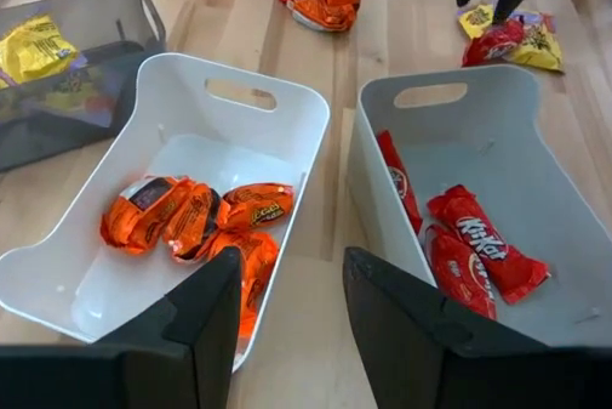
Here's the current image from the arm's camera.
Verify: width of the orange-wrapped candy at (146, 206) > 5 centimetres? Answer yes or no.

No

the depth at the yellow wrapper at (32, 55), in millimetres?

338

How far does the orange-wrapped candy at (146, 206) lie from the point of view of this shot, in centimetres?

27.2

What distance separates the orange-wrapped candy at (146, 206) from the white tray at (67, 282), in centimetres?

7.0

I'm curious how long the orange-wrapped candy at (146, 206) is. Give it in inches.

2.3

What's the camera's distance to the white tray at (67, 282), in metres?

0.256

